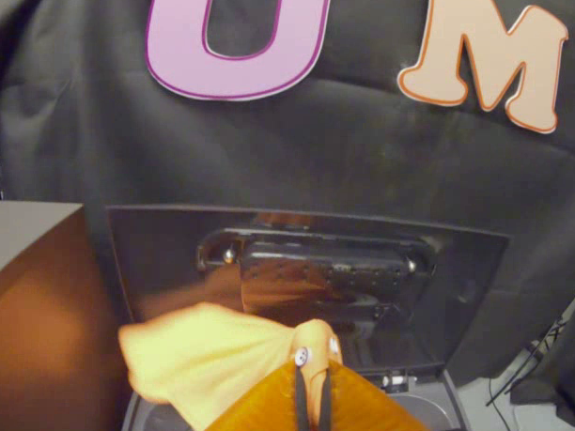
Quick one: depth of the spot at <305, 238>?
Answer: The spot at <305, 238> appears at a camera distance of 23.1 cm.
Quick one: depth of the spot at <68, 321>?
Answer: The spot at <68, 321> appears at a camera distance of 18.8 cm.
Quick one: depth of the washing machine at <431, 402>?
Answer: The washing machine at <431, 402> appears at a camera distance of 25.6 cm.
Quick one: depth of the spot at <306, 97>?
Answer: The spot at <306, 97> appears at a camera distance of 38.8 cm.
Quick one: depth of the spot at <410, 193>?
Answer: The spot at <410, 193> appears at a camera distance of 44.6 cm.
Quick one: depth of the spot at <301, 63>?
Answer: The spot at <301, 63> appears at a camera distance of 36.2 cm.
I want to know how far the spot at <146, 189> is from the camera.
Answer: The spot at <146, 189> appears at a camera distance of 47.9 cm.
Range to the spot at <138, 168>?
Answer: The spot at <138, 168> is at a depth of 46.5 cm.
